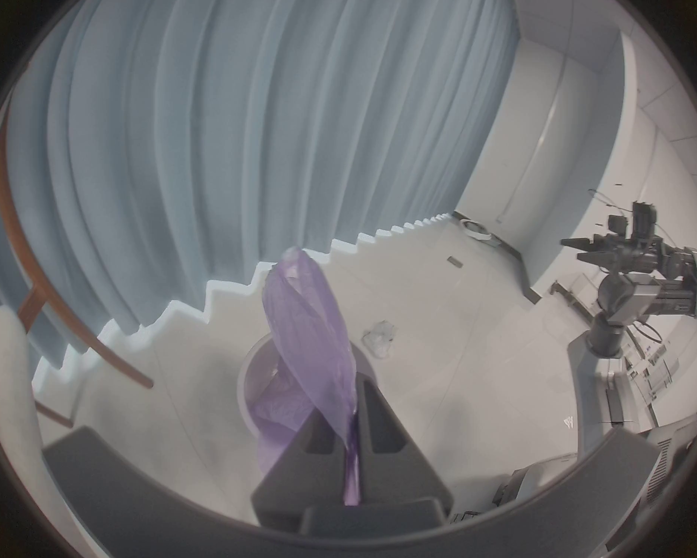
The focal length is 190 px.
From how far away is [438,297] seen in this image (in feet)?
3.060

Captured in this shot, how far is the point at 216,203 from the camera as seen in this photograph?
1.453 ft

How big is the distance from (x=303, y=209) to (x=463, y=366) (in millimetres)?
835

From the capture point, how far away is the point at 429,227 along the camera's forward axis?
5.670 ft

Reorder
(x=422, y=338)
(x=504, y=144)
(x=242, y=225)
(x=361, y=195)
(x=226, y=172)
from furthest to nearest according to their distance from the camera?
(x=504, y=144), (x=361, y=195), (x=422, y=338), (x=242, y=225), (x=226, y=172)

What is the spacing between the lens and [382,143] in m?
0.708

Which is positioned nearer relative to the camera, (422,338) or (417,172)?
(422,338)

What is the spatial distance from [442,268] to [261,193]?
1.103 m

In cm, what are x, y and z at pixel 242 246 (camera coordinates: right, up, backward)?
(-32.7, 9.9, -54.4)

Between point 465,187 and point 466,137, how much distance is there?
3.288 ft

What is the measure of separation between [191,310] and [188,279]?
171 mm

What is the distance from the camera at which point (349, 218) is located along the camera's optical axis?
93.8 cm

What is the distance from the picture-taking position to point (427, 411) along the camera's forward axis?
489 mm

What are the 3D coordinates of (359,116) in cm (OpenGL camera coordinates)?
(3.7, 55.0, -53.1)

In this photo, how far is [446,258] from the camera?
1311 mm

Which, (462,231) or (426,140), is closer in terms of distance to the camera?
(426,140)

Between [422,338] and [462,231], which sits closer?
[422,338]

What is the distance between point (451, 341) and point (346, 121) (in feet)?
3.043

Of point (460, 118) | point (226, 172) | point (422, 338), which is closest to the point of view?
point (226, 172)

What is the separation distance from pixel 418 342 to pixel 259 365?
58.1cm

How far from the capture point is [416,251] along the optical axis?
1.257m

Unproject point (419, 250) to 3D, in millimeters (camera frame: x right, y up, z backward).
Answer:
(490, 196, -1278)

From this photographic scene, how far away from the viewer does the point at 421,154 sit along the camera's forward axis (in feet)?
3.301
